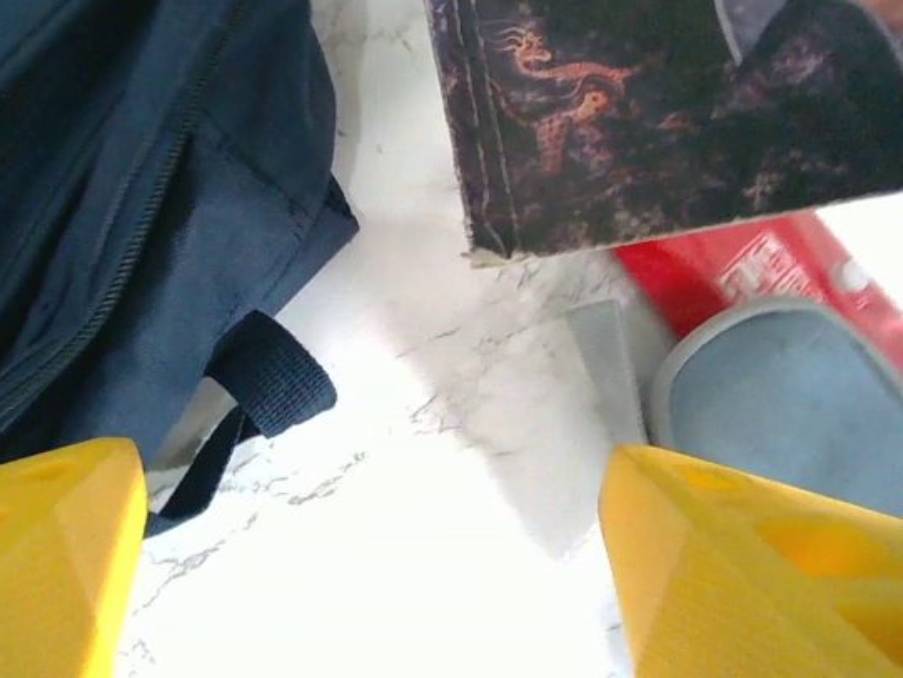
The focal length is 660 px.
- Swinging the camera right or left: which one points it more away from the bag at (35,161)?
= right
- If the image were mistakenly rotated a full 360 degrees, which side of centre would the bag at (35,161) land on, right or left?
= left
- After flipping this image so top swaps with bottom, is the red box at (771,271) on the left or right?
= right
